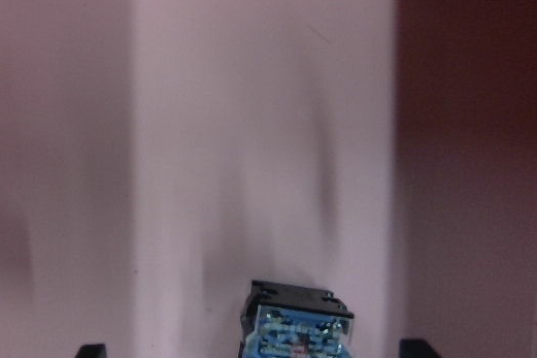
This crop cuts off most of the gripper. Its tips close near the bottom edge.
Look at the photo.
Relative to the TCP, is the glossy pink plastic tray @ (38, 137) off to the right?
no

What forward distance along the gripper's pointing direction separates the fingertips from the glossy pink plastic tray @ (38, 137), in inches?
about 1 in

